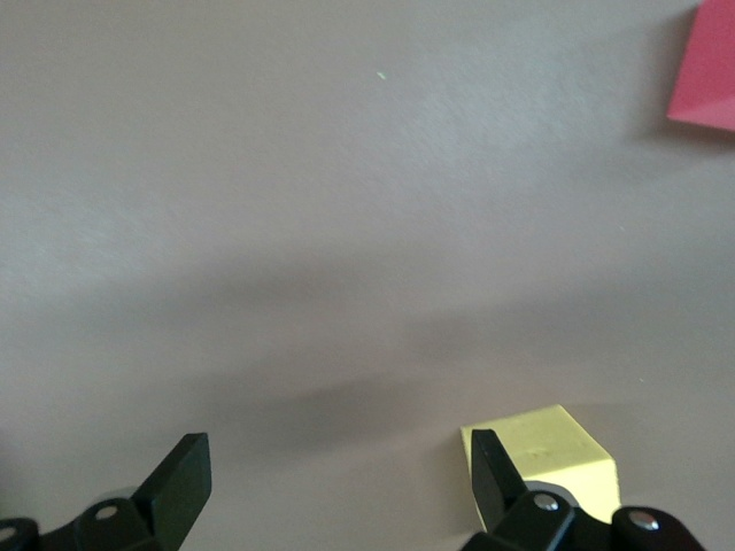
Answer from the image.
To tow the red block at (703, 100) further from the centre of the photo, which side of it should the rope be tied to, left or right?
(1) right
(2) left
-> 1
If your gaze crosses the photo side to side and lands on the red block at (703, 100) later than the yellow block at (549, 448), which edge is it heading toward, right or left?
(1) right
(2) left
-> 1
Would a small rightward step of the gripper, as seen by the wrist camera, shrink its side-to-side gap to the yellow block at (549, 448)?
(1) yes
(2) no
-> 1
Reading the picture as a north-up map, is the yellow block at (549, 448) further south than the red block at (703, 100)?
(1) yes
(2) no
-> 1
